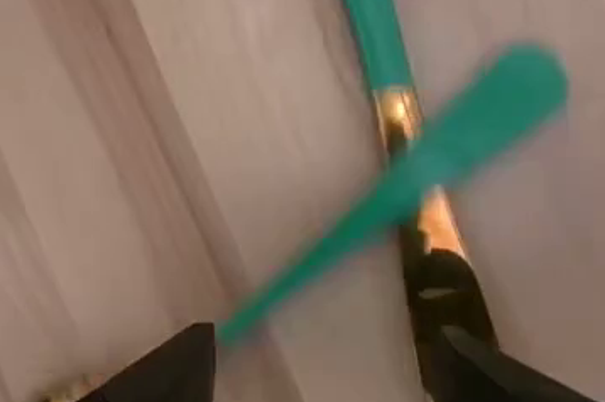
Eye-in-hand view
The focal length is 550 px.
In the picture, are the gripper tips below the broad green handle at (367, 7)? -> Yes.
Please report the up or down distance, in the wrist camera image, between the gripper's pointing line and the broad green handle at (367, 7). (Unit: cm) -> Move 6.3 centimeters up.
